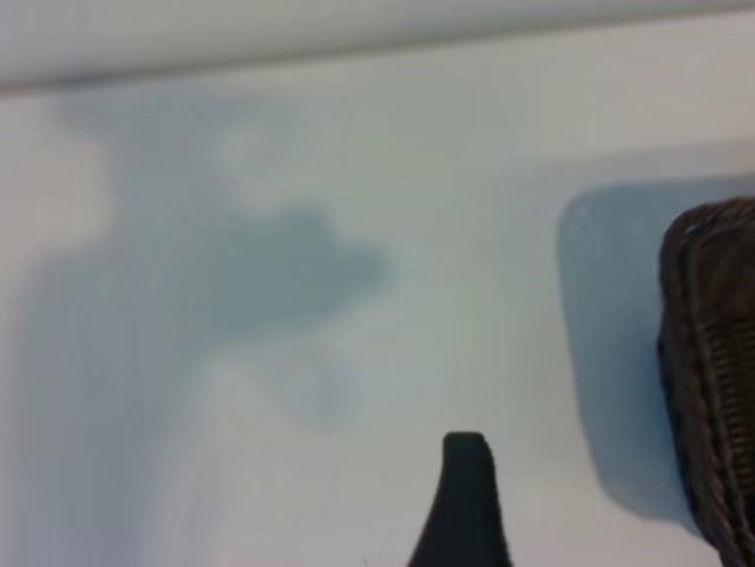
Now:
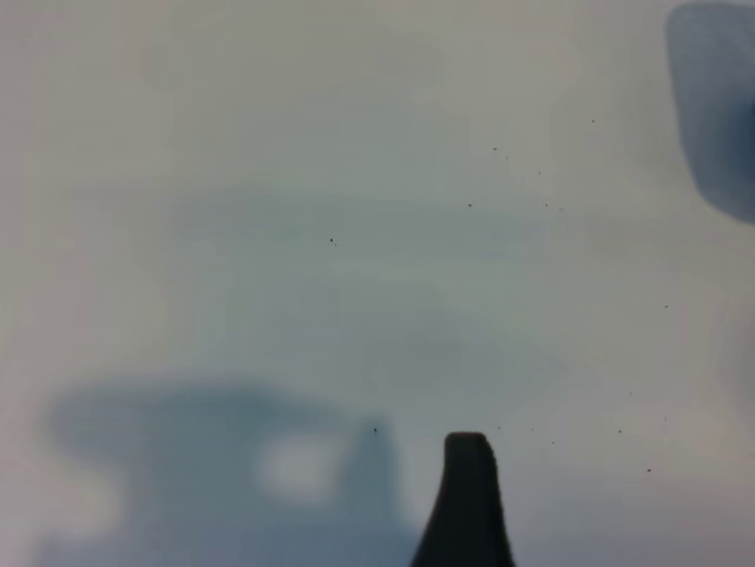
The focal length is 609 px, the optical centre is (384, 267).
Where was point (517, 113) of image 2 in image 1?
[404, 430]
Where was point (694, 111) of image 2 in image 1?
[597, 378]
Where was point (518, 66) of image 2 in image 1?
[401, 356]
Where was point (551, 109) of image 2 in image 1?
[441, 413]
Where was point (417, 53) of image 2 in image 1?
[284, 374]
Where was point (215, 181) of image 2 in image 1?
out of view
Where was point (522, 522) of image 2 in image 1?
out of view
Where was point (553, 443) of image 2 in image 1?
out of view
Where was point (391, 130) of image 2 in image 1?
[267, 500]
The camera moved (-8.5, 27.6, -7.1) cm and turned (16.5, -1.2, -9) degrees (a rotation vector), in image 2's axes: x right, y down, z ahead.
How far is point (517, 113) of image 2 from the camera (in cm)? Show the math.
Same point in image 1: (404, 430)
Lens distortion: small
Without the rotation = (404, 430) rotated by (-16.5, 1.2, 9) degrees = (376, 642)
Parallax in y = 642 - 113 = 529 px
Pixels from centre = 642 - 267 = 375 px
Depth = (focal length * move down - pixels from centre * move ahead) / parallax = (609 * 27.6 - 375 * (-7.1)) / 529 = (16808.4 - (-2662.5)) / 529 = 19470.9 / 529 = 36.8 cm
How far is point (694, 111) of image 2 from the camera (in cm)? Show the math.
Same point in image 1: (597, 378)
Lens distortion: small
Without the rotation = (597, 378) rotated by (-16.5, 1.2, 9) degrees = (599, 615)
Parallax in y = 615 - 111 = 504 px
Pixels from centre = 615 - 267 = 348 px
Depth = (focal length * move down - pixels from centre * move ahead) / parallax = (609 * 27.6 - 348 * (-7.1)) / 504 = (16808.4 - (-2470.8)) / 504 = 19279.2 / 504 = 38.3 cm
